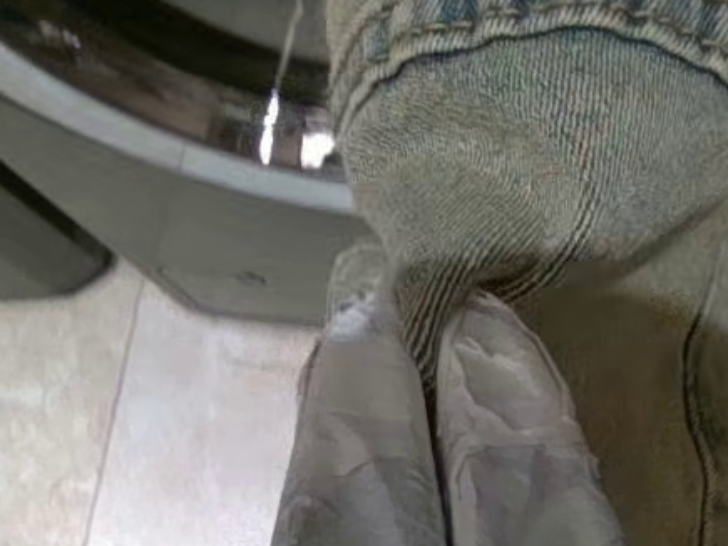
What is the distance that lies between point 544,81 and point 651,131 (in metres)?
0.02

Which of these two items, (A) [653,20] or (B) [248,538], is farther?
(B) [248,538]

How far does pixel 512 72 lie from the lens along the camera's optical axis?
14.4 centimetres

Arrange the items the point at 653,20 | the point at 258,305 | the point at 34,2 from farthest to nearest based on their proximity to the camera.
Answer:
the point at 258,305 > the point at 34,2 > the point at 653,20

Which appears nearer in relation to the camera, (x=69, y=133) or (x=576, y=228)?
(x=576, y=228)

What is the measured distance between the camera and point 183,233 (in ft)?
2.49

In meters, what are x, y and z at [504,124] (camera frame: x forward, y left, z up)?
(0.145, -0.018, 0.019)

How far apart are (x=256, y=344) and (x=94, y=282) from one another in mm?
178

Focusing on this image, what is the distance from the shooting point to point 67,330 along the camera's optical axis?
1.02 metres

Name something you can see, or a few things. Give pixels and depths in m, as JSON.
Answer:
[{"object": "faded blue hem", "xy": [579, 4], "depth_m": 0.142}]

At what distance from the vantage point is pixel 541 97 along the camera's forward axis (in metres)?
0.14

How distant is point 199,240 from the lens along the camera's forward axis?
762mm

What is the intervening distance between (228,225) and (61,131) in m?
0.15

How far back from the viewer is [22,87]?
1.807ft

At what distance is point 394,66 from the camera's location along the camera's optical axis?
0.15 metres

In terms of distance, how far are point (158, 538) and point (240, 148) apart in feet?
1.57

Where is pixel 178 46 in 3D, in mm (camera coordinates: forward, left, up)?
(520, 88, 106)

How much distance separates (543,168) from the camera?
0.14 metres
